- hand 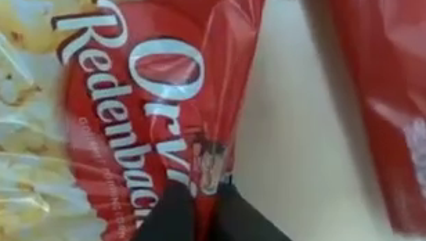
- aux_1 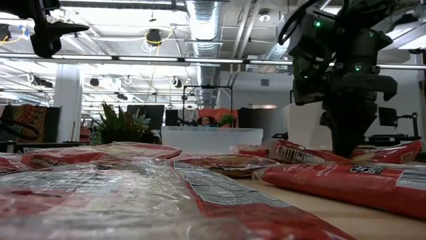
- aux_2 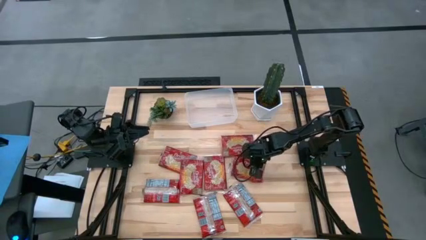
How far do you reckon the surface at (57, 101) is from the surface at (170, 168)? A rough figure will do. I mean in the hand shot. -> Close to 3 cm.
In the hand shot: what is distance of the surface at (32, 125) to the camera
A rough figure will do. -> That's 11 cm.
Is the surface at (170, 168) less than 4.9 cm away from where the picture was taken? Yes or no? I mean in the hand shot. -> No.
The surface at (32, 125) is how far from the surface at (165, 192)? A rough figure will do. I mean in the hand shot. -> Around 4 cm.
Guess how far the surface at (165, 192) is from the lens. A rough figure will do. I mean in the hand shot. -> Roughly 10 cm from the viewpoint.
